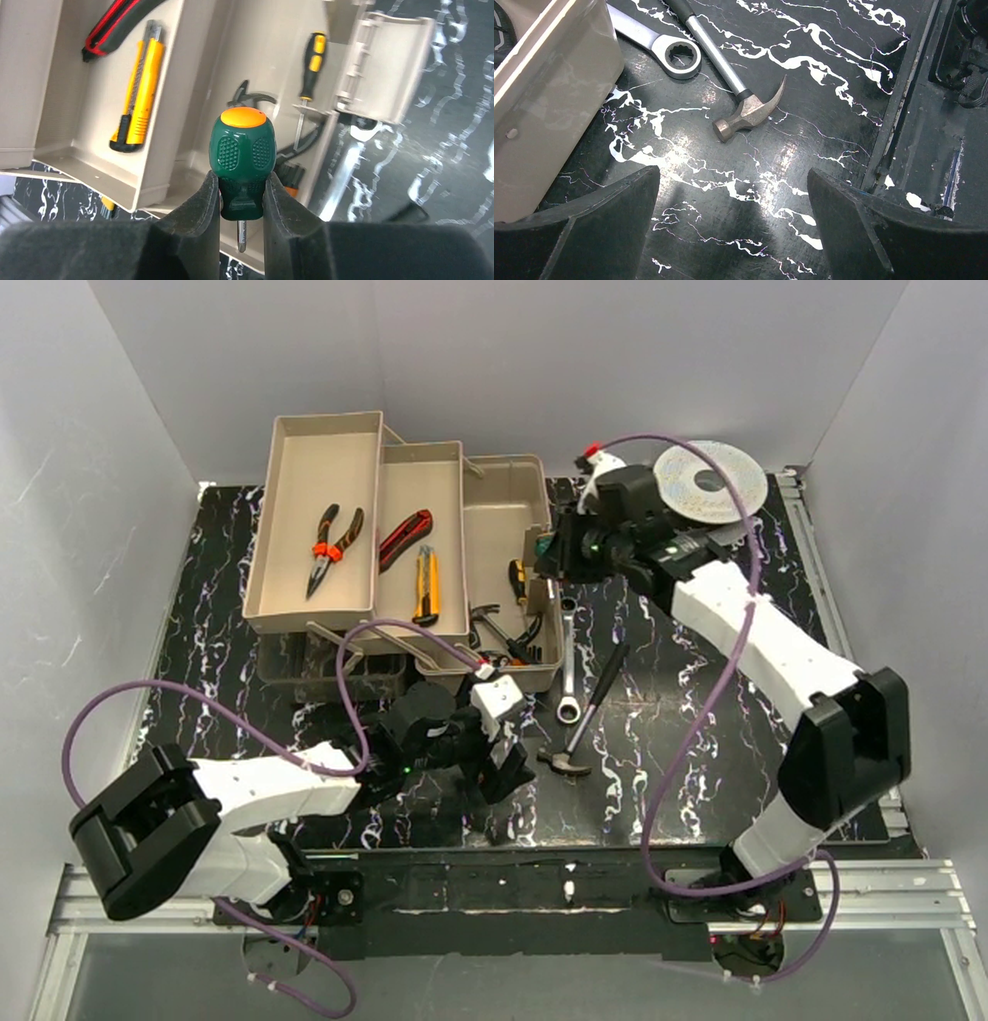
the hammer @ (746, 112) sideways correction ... right by 10 millimeters
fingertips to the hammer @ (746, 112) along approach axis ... 74 millimeters
